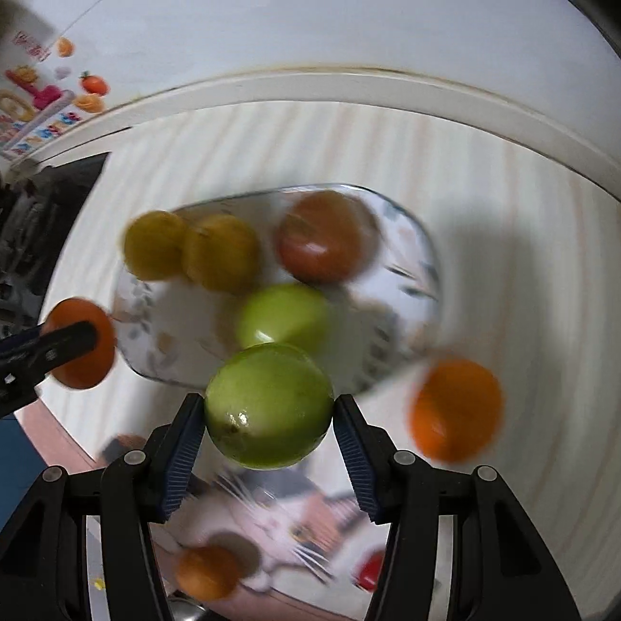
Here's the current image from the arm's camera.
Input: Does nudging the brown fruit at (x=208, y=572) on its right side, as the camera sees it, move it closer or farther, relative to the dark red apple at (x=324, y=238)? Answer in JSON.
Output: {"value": "farther"}
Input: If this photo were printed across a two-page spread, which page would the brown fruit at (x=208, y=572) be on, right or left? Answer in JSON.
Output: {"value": "left"}
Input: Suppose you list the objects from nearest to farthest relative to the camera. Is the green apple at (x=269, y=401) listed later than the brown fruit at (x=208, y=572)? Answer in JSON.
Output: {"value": "no"}
